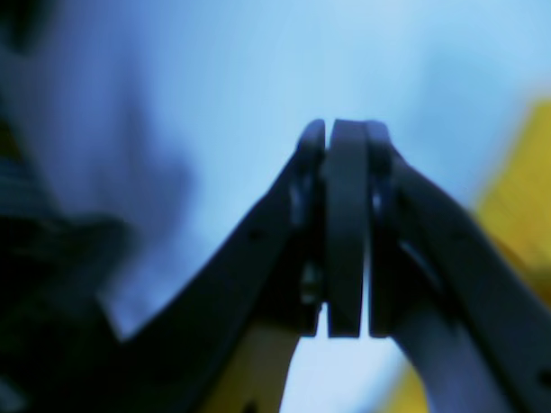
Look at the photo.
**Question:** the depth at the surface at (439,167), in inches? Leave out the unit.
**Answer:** 8.5

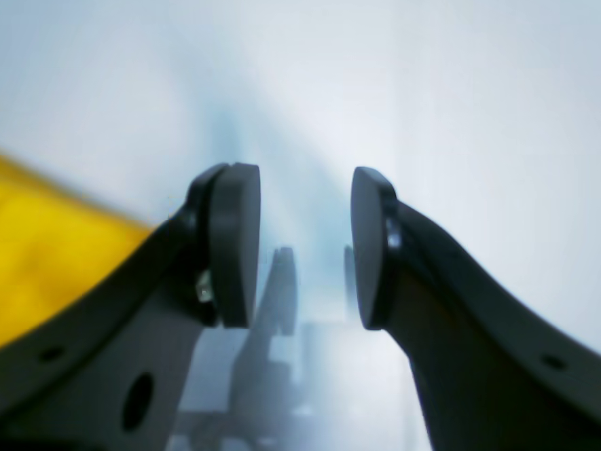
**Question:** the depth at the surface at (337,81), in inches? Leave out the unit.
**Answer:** 9.1

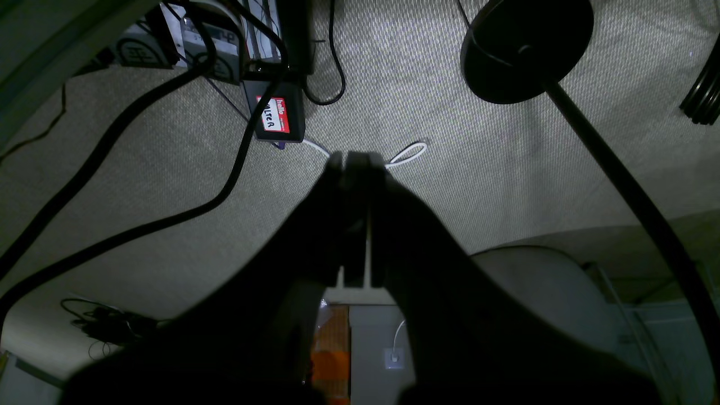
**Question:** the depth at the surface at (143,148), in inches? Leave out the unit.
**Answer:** 27.7

